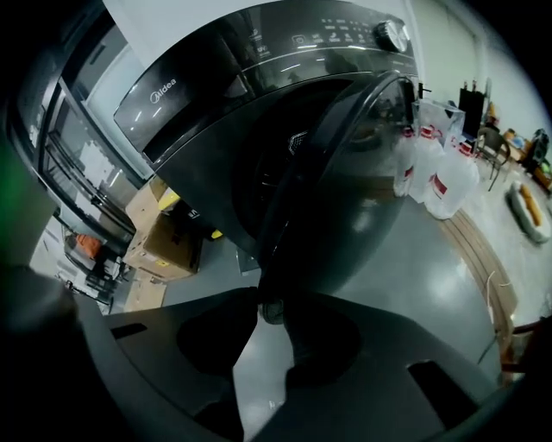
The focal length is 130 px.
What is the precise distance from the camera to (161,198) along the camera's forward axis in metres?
0.693

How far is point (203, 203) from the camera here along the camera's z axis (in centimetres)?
22.7

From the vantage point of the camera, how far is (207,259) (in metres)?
0.938

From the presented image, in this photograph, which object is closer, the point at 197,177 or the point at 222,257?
the point at 197,177

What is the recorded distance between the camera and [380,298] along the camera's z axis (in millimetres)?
423

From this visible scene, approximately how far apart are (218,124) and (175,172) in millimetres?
104

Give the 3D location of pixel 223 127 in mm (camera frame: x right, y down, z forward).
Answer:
(-69, -129, 145)

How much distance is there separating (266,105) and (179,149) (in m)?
0.137

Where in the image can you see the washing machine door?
[344,190]

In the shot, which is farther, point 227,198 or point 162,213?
point 162,213

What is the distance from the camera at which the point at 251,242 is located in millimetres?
336

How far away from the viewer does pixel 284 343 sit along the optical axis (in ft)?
1.515

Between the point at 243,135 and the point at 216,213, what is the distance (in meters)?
0.156

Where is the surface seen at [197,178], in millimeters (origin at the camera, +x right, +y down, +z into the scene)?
(-127, -74, 190)

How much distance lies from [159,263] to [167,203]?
1.370 ft

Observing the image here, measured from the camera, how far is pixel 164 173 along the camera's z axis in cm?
16.9

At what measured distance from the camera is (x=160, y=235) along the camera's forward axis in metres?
0.700

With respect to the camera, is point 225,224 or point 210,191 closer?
point 210,191
